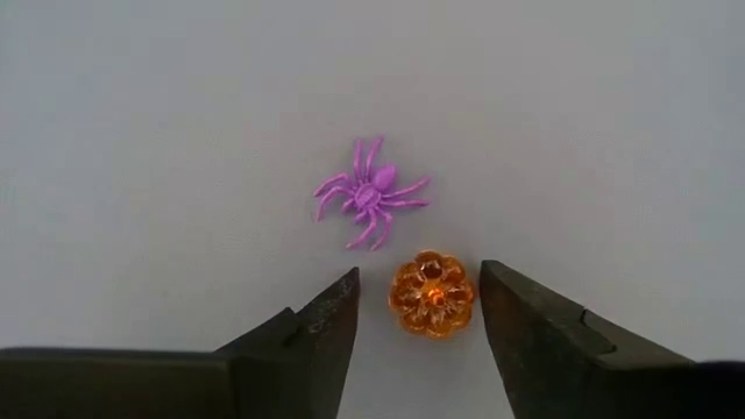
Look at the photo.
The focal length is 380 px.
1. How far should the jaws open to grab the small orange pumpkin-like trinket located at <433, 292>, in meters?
0.021 m
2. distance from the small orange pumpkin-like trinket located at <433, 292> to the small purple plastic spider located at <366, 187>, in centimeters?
Straight line: 3.4 cm.
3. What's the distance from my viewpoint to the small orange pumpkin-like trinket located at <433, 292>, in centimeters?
Its depth is about 9.9 cm.
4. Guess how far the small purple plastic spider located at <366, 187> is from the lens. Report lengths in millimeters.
108 mm or so.
